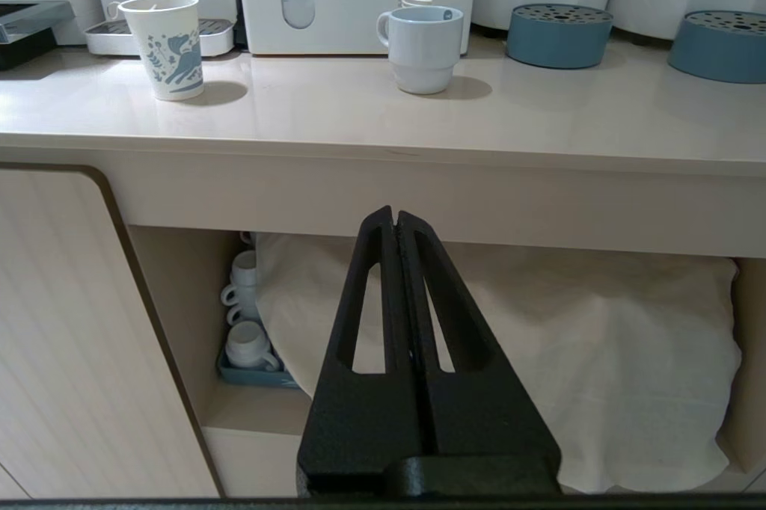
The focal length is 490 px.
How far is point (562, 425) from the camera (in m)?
0.710
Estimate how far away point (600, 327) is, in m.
0.673
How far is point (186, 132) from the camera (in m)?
0.452
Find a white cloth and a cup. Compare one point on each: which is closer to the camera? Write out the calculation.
White cloth: pixel (610, 320), depth: about 67.1 cm
Cup: pixel (420, 30), depth: about 47.7 cm
Depths: 47.7 < 67.1
Closer to the camera: cup
